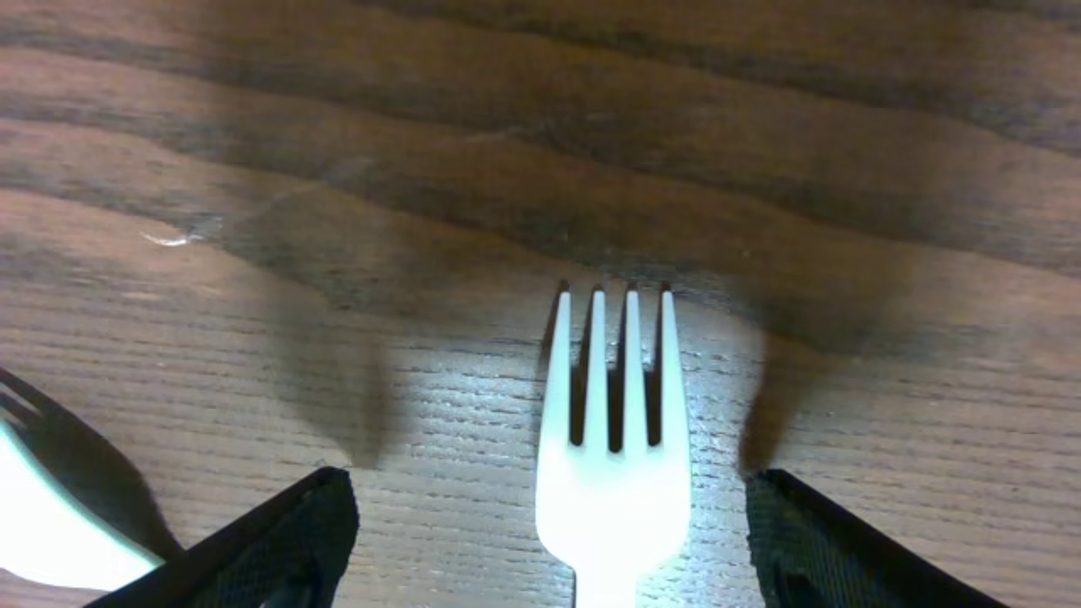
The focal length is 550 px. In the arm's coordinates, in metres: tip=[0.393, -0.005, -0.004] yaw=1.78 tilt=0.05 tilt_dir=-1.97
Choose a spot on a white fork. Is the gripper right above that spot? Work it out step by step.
White fork: pixel (613, 495)
Spot straight below the gripper: (540, 498)
Error right in the picture ≈ 0.012 m
Error up in the picture ≈ 0.007 m
Picture right, in the arm's axes = (cos(yaw), sin(yaw)) = (cos(1.78), sin(1.78)) = (-0.208, 0.978)
Picture up, in the arm's axes = (-sin(yaw), cos(yaw)) = (-0.978, -0.208)
Move = error right × picture right + error up × picture up = 0.012 × (-0.208, 0.978) + 0.007 × (-0.978, -0.208) = (-0.009, 0.010) m
Target = tip + move = (0.393, -0.005) + (-0.009, 0.010) = (0.384, 0.005) m
Distance to move = √((-0.009)² + 0.010²) = 0.013 m
Lined up (within 0.02 m)? 0.013 < 0.02, so yes
